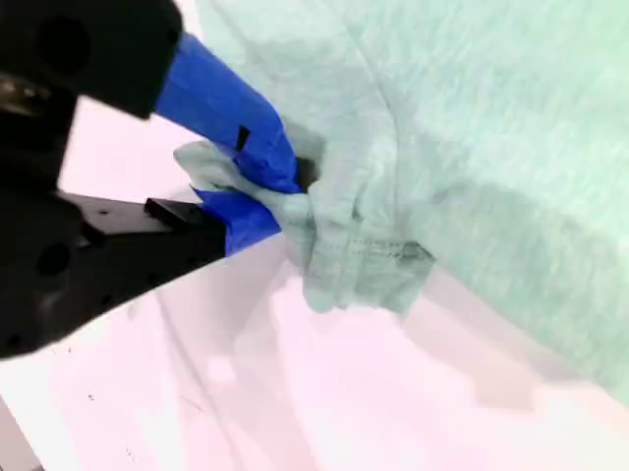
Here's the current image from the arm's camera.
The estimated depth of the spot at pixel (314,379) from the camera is 12.6 centimetres.
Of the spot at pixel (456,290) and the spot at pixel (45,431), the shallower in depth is the spot at pixel (456,290).
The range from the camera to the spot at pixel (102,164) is 15.9 centimetres.
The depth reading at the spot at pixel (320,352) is 12.3 centimetres.
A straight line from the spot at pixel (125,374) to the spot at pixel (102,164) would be 9.5 centimetres long.
